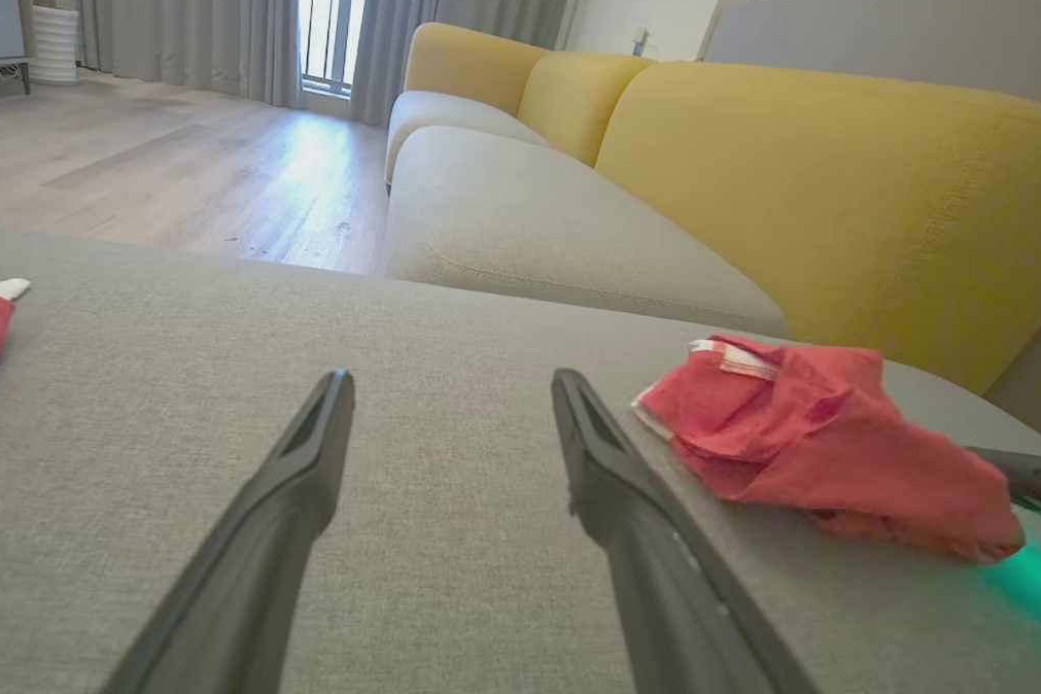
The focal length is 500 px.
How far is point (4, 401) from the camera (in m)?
0.217
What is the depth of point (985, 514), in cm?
21.2
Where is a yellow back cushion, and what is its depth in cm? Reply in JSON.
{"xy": [900, 198], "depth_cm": 62.7}
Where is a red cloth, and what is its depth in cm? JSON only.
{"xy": [800, 440], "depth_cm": 21.7}
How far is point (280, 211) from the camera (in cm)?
160.3
